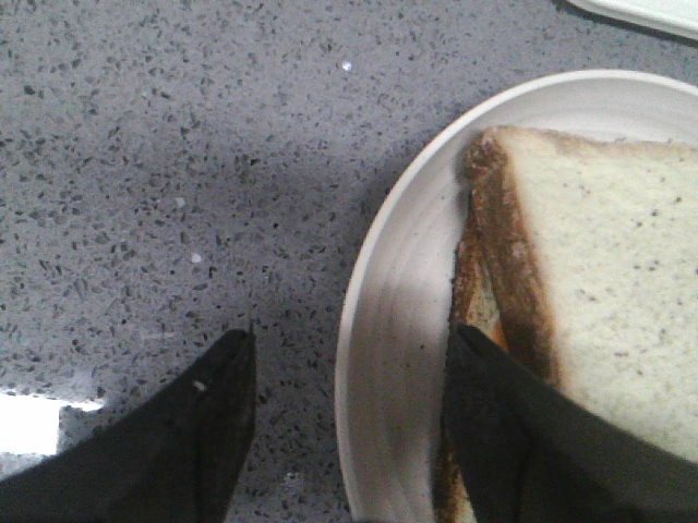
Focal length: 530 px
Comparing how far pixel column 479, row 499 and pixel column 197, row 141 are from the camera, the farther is pixel column 197, row 141.
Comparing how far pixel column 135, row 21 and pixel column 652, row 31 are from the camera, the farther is pixel column 652, row 31.
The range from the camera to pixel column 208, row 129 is 16.7 cm.
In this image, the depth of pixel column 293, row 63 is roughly 17.7 cm.
